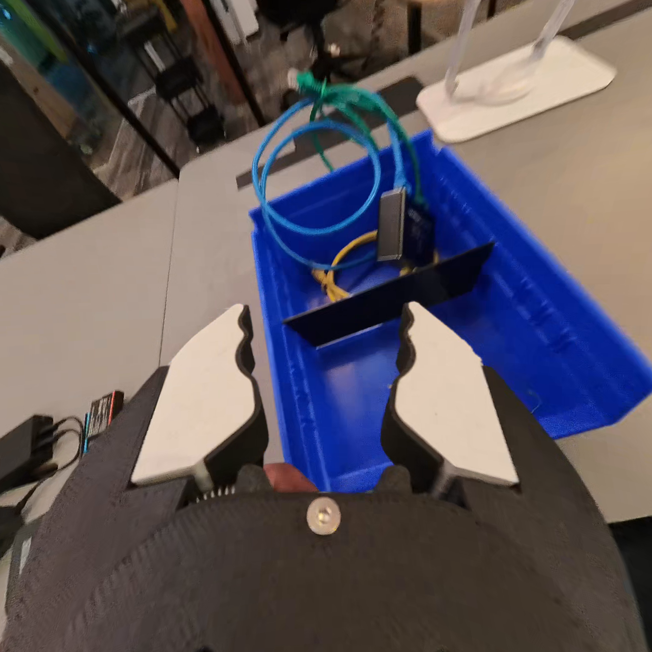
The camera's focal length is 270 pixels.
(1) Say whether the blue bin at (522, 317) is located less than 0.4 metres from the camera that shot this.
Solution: yes
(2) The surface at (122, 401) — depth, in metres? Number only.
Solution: 0.38
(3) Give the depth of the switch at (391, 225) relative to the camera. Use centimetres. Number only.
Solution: 26
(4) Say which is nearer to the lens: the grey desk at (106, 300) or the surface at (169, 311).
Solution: surface at (169, 311)
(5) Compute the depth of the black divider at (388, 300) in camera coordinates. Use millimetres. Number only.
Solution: 266
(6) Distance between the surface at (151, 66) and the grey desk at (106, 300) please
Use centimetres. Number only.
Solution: 392
